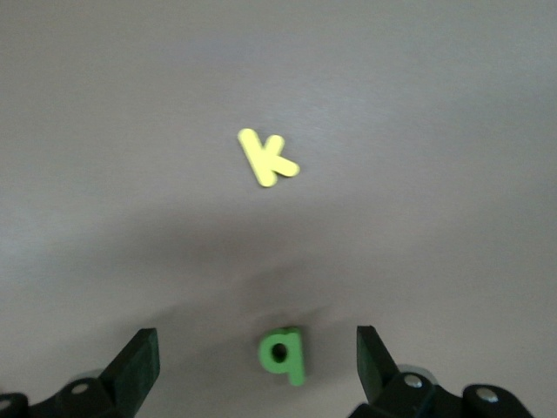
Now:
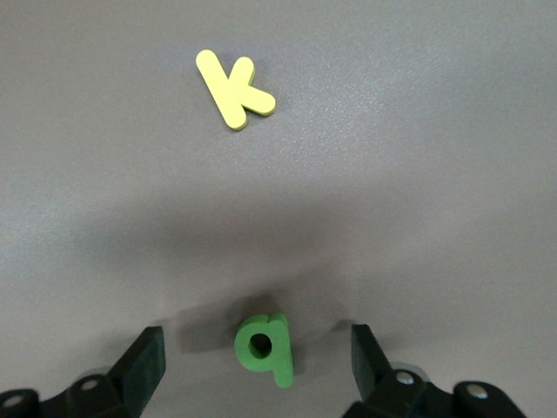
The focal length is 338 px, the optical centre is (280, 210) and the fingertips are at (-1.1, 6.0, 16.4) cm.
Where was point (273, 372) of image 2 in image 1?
[288, 373]
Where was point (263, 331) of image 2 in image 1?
[281, 341]
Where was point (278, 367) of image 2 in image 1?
[292, 369]
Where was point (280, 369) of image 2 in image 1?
[294, 371]
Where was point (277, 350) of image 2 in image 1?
[292, 355]
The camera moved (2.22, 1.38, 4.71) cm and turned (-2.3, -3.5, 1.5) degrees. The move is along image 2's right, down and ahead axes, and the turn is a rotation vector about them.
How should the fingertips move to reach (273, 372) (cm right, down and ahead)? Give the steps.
In image 1: (288, 373)
Lens distortion: small
Without the rotation = (288, 373) rotated by (2.3, 3.5, -1.5) degrees = (312, 357)
Disparity in x = 312 − 273 = 39 px
Pixels from centre = 312 − 280 = 32 px
Depth = (focal length × move right − pixels from centre × move ahead) ÷ disparity = (338 × 2.22 − 32 × 4.71) ÷ 39 = (750.36 − 150.72) ÷ 39 = 599.64 ÷ 39 = 15.4 cm
Right of the camera = (x − centre x) × depth ÷ focal length = (273 − 280) × 15.4 ÷ 338 = -0.3 cm
Down from the camera = (y − centre y) × depth ÷ focal length = (372 − 210) × 15.4 ÷ 338 = 7.4 cm
Offset = (right, down, depth) − fingertips = (-0.3, 7.4, 15.4) − (-1.1, 6.0, 16.4) = (0.8, 1.4, -1.0) cm
Would closing now pinch that exact spot? maybe
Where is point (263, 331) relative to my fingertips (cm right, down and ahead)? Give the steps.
In image 1: (281, 341)
Lens distortion: small
Without the rotation = (281, 341) rotated by (2.3, 3.5, -1.5) degrees = (305, 326)
Disparity in x = 305 − 263 = 42 px
Pixels from centre = 305 − 280 = 25 px
Depth = (focal length × move right − pixels from centre × move ahead) ÷ disparity = (338 × 2.22 − 25 × 4.71) ÷ 42 = (750.36 − 117.75) ÷ 42 = 632.61 ÷ 42 = 15.1 cm
Right of the camera = (x − centre x) × depth ÷ focal length = (263 − 280) × 15.1 ÷ 338 = -0.8 cm
Down from the camera = (y − centre y) × depth ÷ focal length = (331 − 210) × 15.1 ÷ 338 = 5.4 cm
Offset = (right, down, depth) − fingertips = (-0.8, 5.4, 15.1) − (-1.1, 6.0, 16.4) = (0.3, -0.6, -1.3) cm
Would closing now pinch that exact spot? yes
